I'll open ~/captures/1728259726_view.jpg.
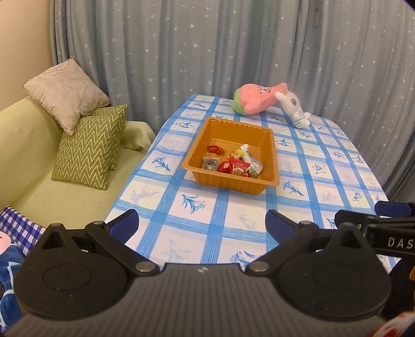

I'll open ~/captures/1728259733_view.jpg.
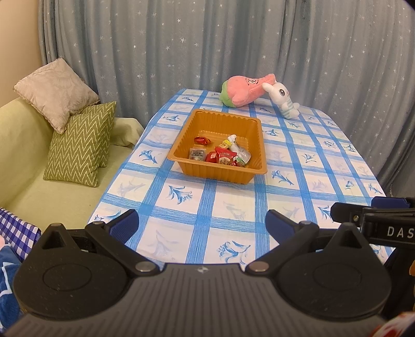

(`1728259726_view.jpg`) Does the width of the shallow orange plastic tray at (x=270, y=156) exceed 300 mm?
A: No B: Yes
A
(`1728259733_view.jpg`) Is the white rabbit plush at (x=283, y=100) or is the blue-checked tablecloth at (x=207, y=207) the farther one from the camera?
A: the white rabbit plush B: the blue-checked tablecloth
A
